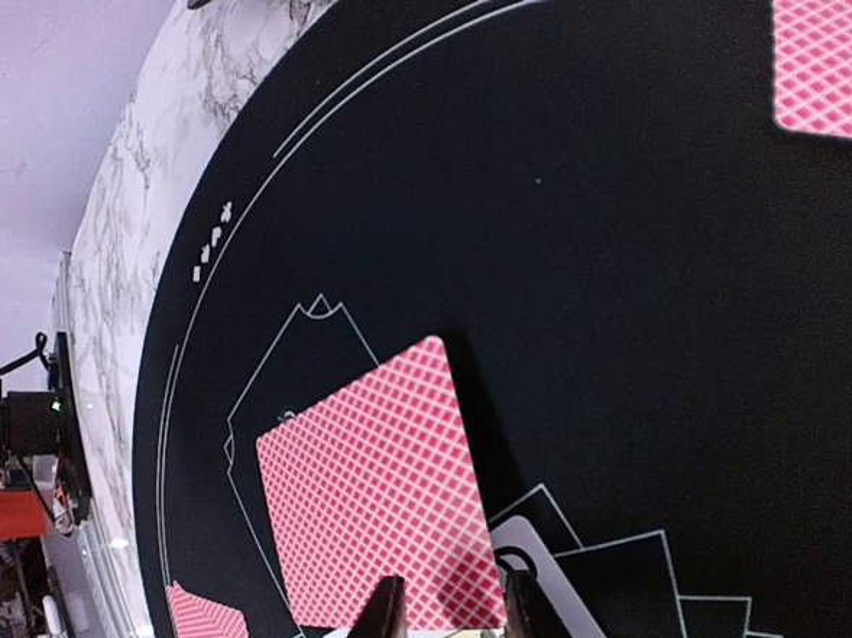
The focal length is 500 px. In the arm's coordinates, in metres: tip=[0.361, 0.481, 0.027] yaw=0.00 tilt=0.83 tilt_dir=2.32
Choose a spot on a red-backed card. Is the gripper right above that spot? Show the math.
Red-backed card: pixel (371, 491)
Spot straight below the gripper: (471, 588)
Error right in the picture ≈ -0.031 m
Error up in the picture ≈ 0.018 m
Picture right, in the arm's axes = (cos(yaw), sin(yaw)) = (cos(0.00), sin(0.00)) = (1.000, 0.000)
Picture up, in the arm's axes = (-sin(yaw), cos(yaw)) = (0.000, 1.000)
Move = error right × picture right + error up × picture up = -0.031 × (1.000, 0.000) + 0.018 × (0.000, 1.000) = (-0.031, 0.018) m
Target = tip + move = (0.361, 0.481) + (-0.031, 0.018) = (0.330, 0.499) m
Length of the move = √((-0.031)² + 0.018²) = 0.036 m
Lined up (within 0.02 m)? 0.036 ≥ 0.02, so no
